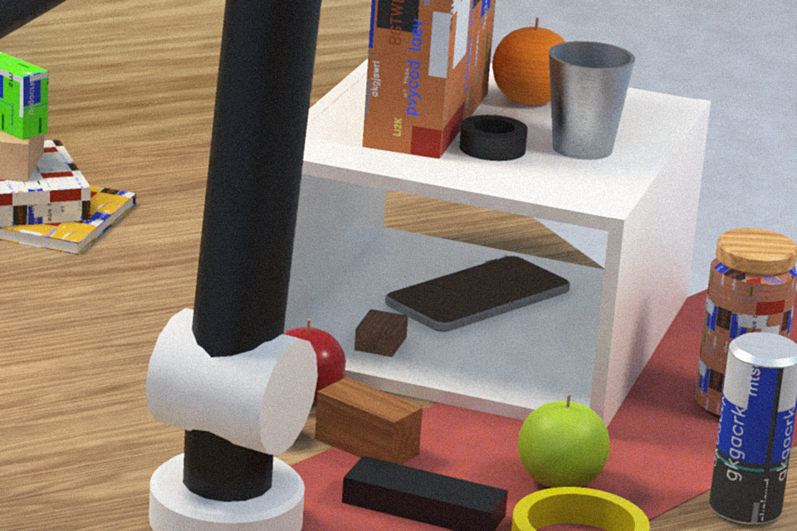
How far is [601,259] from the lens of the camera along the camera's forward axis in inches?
157.47

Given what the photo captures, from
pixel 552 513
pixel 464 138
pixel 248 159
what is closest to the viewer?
pixel 248 159

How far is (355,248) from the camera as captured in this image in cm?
228.1

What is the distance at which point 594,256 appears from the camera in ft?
13.146

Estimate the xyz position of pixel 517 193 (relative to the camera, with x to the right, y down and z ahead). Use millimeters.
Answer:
(90, -54, 1987)

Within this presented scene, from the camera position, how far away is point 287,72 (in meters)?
1.723

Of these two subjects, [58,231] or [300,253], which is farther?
[58,231]

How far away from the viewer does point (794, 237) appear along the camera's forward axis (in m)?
4.131

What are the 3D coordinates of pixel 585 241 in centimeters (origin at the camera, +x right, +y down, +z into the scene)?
(28.8, -3.6, 405.9)

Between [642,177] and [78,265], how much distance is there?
517 millimetres

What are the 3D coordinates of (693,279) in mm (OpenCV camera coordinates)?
(442, 21, 3953)

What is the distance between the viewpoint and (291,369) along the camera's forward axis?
1.790 metres

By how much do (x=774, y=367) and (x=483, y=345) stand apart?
1.121 feet

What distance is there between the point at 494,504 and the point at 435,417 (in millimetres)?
179

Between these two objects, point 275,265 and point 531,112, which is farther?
point 531,112

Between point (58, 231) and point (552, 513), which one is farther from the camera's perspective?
point (58, 231)

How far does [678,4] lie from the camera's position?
521.6 centimetres

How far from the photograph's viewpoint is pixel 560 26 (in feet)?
16.516

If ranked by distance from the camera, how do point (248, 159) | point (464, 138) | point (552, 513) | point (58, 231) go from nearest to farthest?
1. point (248, 159)
2. point (552, 513)
3. point (464, 138)
4. point (58, 231)

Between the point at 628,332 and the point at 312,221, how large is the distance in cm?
28.3

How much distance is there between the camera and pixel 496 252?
2314mm

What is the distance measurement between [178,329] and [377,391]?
9.08 inches

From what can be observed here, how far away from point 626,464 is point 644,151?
0.263 metres
